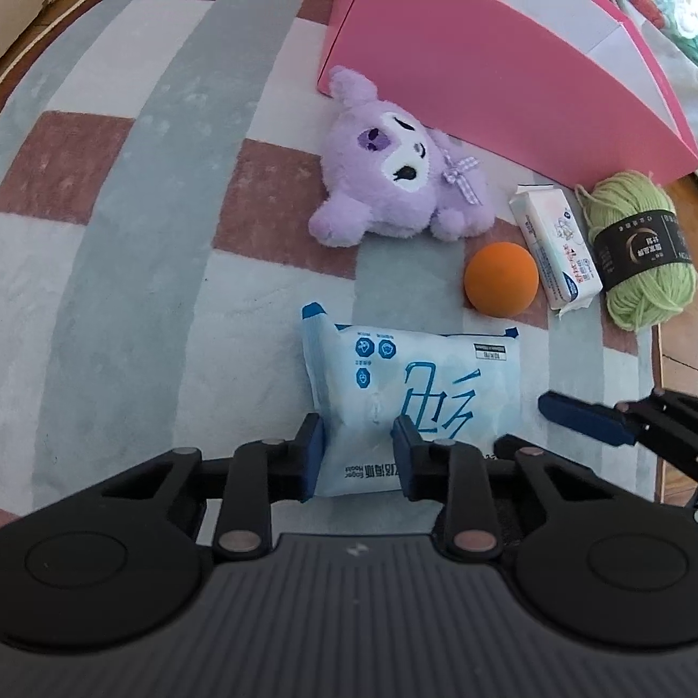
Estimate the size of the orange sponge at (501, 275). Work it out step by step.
Actual size ≈ 4.1 cm
Edge pixels: (501, 241), (501, 318)
Size in pixels = 318 - 241 = 77 px
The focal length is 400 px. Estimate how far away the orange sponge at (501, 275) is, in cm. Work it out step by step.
Distance from the camera = focal length × actual size / size in pixels = 400 × 4.1 / 77 = 21.3 cm
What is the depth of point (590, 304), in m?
0.262
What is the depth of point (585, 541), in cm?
5.4
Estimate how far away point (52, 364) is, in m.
0.138
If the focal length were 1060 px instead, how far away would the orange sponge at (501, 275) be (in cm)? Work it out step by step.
Distance from the camera = focal length × actual size / size in pixels = 1060 × 4.1 / 77 = 56.4 cm
